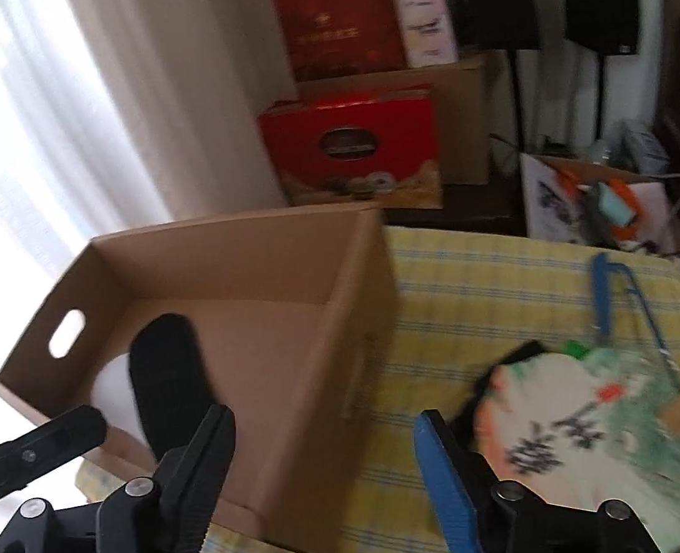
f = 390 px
The scene depth at pixel 255,31 is 24.4 inches.
The scene depth at pixel 440,247 is 16.2 inches.
The scene depth at pixel 500,513 is 2.6 inches.
The scene depth at pixel 111,87 is 14.2 inches.
